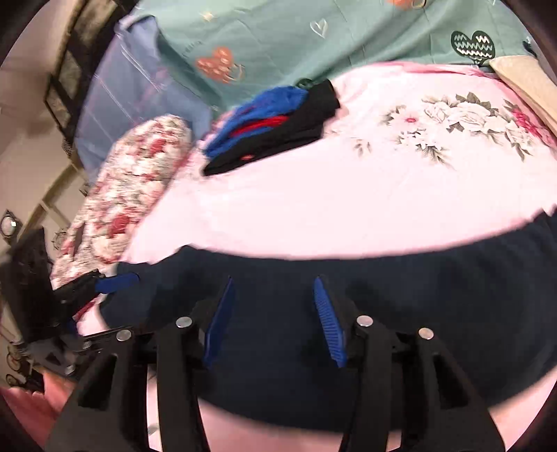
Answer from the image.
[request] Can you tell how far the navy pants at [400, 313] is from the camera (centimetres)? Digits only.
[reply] 12.4
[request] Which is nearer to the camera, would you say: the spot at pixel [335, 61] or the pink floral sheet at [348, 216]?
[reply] pink floral sheet at [348, 216]
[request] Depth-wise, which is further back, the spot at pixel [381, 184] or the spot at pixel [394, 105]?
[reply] spot at pixel [394, 105]
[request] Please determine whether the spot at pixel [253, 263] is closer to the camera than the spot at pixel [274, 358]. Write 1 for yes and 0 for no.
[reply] 0
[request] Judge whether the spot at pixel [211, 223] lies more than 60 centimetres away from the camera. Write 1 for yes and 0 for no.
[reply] 0
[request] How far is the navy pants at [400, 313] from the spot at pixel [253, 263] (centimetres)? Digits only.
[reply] 15.1
